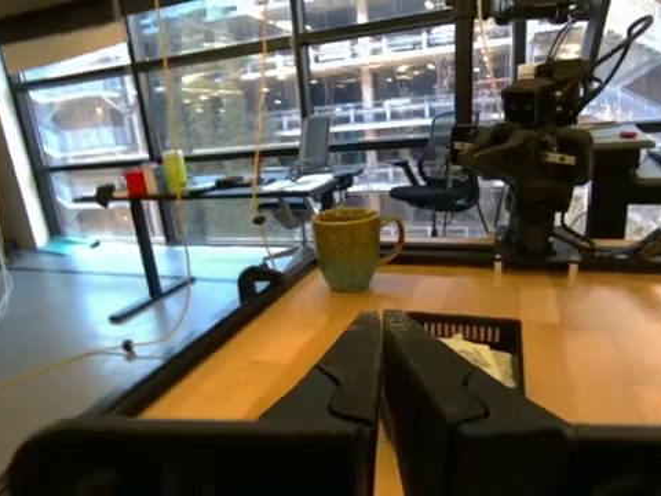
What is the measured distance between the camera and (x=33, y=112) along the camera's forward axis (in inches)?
175.21

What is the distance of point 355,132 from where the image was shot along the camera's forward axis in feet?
11.176

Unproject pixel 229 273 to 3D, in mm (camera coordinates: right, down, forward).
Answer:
(-849, 214, 3731)

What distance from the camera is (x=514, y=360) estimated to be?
1.269 feet

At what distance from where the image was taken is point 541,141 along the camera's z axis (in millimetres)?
547

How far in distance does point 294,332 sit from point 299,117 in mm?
3188

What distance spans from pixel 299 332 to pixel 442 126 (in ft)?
9.222

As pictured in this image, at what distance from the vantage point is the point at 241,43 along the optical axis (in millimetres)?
3534

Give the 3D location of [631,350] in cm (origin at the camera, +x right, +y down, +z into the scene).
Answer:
(31.8, 10.8, 46.6)

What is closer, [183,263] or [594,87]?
[594,87]

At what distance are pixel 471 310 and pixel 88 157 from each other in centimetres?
470.4

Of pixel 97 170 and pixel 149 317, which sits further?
pixel 97 170

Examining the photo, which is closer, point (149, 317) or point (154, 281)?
point (149, 317)

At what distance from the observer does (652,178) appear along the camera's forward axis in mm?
1088

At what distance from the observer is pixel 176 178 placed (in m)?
2.634

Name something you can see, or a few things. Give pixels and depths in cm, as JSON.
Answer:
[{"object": "bin", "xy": [471, 335], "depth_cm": 44.9}]

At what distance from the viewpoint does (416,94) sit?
126.00 inches

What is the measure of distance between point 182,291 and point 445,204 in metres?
2.086
